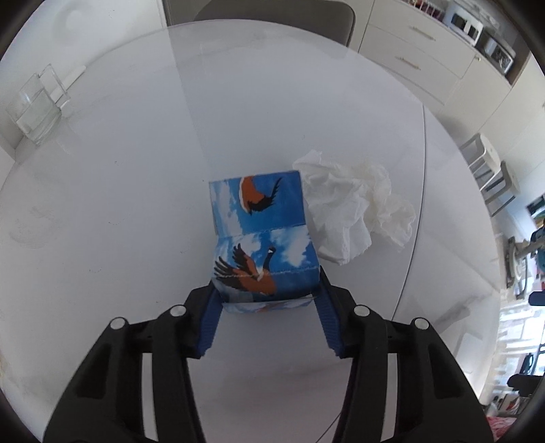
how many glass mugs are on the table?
There is one glass mug on the table.
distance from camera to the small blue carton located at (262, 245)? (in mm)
102
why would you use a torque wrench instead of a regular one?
It lets you tighten a bolt to a set torque so you don't under- or over-tighten it.
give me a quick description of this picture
A black two-finger gripper is around a blue item with bird pictures over a white table, with a crumpled white tissue-like thing beside it and kitchen drawers and stools in the background.
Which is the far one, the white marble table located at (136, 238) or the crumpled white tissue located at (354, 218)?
white marble table
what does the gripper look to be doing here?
It seems to be picking up or putting down an item at the tabletop.
